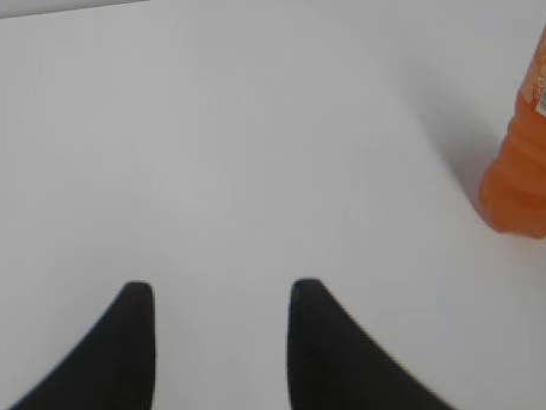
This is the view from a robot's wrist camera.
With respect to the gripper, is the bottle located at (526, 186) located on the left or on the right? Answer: It's right for the bottle located at (526, 186).
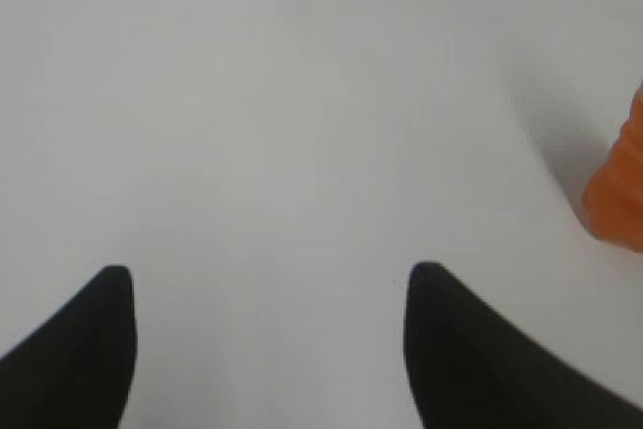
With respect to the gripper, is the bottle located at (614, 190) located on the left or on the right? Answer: It's right for the bottle located at (614, 190).
